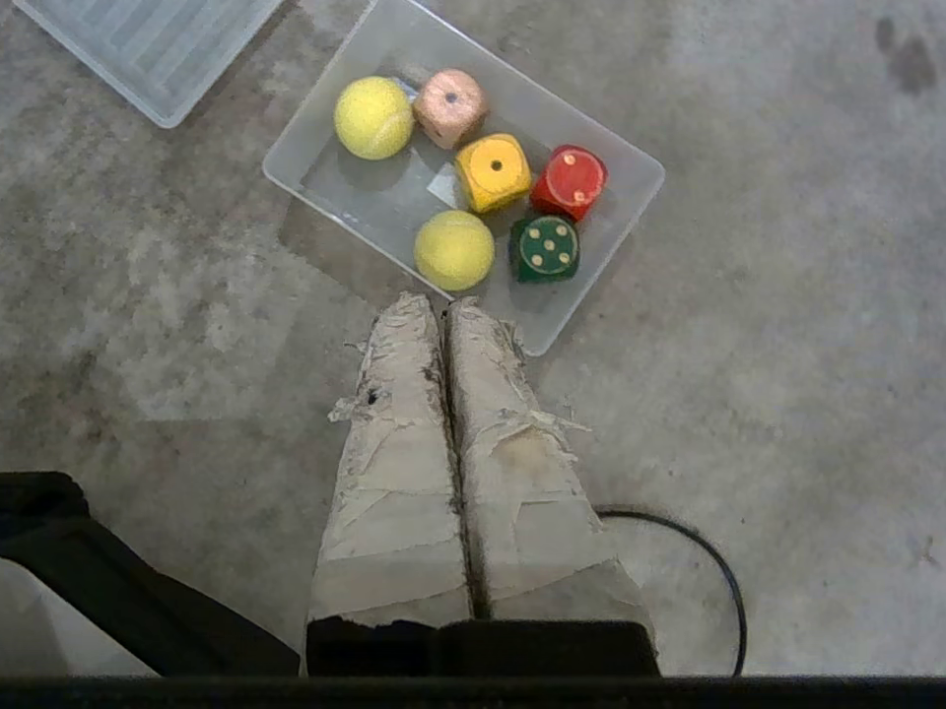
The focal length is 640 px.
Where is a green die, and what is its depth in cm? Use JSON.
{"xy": [542, 234], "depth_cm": 49.7}
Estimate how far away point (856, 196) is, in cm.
53.6
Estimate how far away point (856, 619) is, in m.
0.539
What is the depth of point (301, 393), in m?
0.560
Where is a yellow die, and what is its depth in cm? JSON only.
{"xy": [494, 170], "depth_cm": 49.9}
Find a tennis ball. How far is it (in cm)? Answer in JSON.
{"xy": [371, 109], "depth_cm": 49.6}
